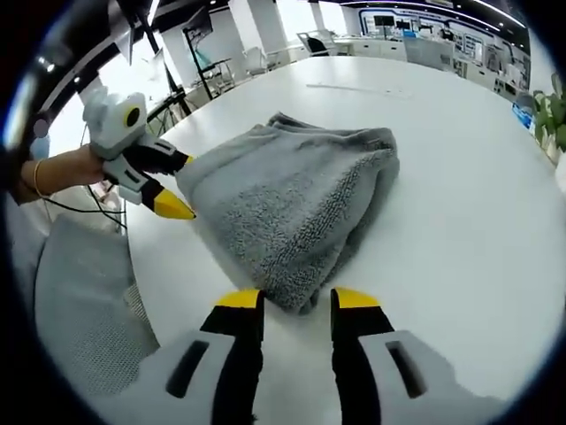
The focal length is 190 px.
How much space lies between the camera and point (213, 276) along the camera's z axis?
16.1 centimetres

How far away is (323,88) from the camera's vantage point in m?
0.41

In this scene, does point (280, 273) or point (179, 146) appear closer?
point (280, 273)

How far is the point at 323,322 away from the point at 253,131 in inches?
8.96

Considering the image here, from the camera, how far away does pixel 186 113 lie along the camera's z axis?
78.0 cm

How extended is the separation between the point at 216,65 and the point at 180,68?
3163mm

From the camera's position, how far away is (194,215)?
7.09 inches

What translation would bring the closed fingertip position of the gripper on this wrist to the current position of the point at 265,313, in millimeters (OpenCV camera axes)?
(-32, 29, 2)

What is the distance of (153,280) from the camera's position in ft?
0.57

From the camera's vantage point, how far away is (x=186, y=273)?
0.17m

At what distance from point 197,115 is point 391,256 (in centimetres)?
71.2

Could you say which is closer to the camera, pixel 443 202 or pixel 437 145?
pixel 443 202

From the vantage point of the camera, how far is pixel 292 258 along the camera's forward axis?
0.11 m

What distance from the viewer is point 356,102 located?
0.31 meters

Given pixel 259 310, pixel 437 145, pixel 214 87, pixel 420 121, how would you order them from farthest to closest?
pixel 214 87
pixel 420 121
pixel 437 145
pixel 259 310

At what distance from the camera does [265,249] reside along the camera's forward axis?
113 mm

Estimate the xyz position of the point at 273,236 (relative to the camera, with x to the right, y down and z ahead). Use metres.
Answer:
(-0.012, 0.018, 0.115)

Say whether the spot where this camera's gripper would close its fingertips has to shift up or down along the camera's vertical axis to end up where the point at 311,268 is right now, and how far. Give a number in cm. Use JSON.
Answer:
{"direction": "up", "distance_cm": 1.8}

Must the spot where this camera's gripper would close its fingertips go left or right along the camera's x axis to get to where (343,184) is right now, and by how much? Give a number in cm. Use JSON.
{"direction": "right", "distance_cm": 2.0}

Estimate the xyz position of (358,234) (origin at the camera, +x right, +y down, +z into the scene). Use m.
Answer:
(0.057, 0.023, 0.153)

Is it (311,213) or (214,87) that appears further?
(214,87)

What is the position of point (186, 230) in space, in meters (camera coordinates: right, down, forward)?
(-0.134, 0.030, 0.208)

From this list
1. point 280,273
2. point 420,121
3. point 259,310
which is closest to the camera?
point 259,310

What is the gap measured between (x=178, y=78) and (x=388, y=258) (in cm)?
527.3

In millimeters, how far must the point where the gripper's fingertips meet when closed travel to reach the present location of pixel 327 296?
19

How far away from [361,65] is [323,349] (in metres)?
0.83

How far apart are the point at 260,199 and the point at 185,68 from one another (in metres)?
5.02
